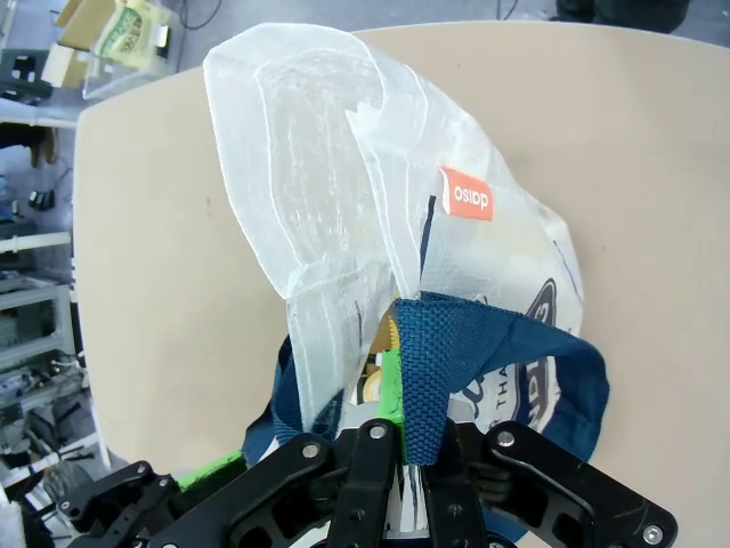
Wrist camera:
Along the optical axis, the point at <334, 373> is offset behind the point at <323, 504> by 2 inches.
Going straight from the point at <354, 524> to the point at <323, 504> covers 1 inch.
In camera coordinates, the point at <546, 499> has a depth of 3 inches.
